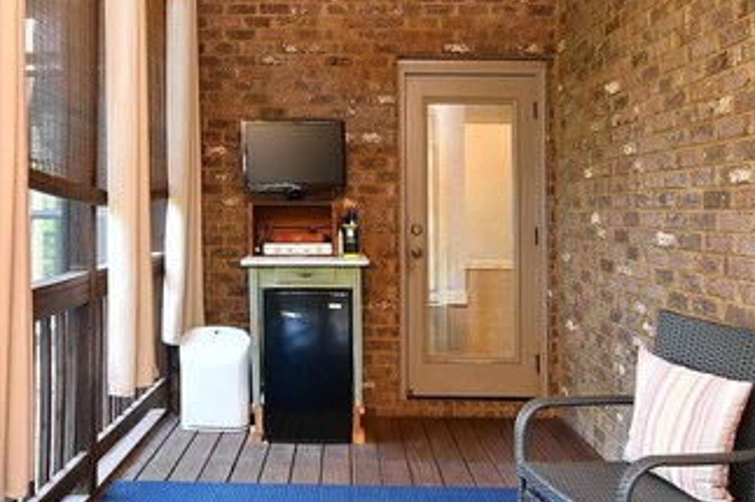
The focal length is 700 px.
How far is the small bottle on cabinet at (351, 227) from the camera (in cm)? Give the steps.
Edge pixels: (349, 205), (351, 254)
Actual span ~ 29.0 cm
Span in the image = sqrt((351 - 349)**2 + (254 - 205)**2) = 49 px
Distance = focal length * actual span / span in the image = 700 * 29.0 / 49 = 414.3 cm
